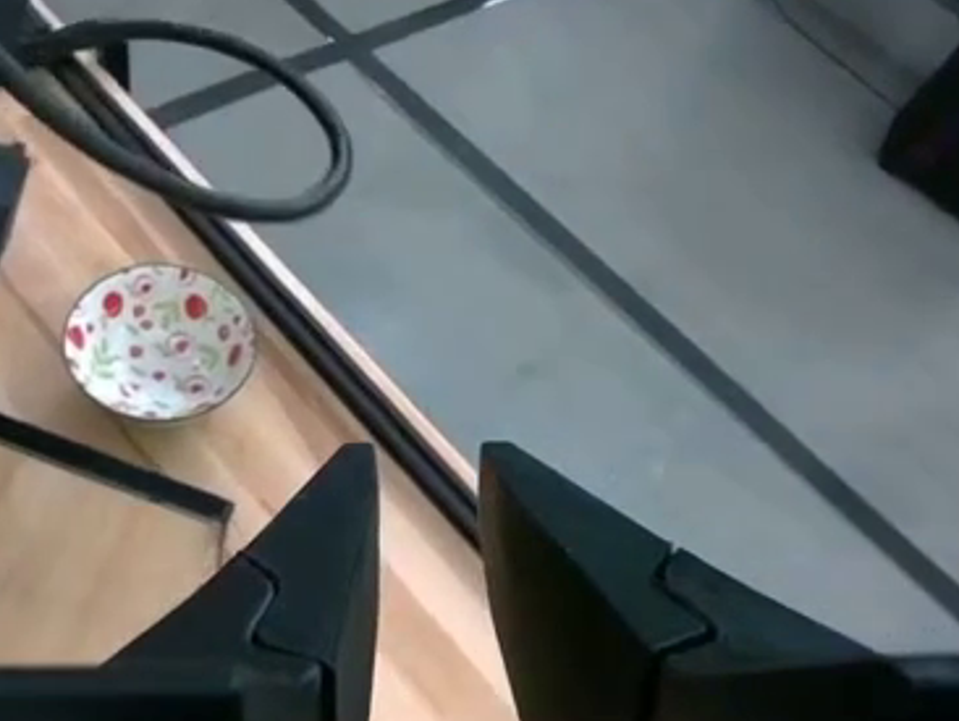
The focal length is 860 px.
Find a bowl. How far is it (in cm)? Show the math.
Pixel: (155, 336)
Edge pixels: (64, 342), (252, 342)
Span in the image = 252 − 64 = 188 px
Physical span ≈ 12.2 cm
Distance = focal length × physical span / span in the image = 860 × 12.2 / 188 = 55.8 cm
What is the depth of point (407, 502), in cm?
58.5
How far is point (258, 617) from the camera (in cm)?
6.4
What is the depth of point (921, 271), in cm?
217.8
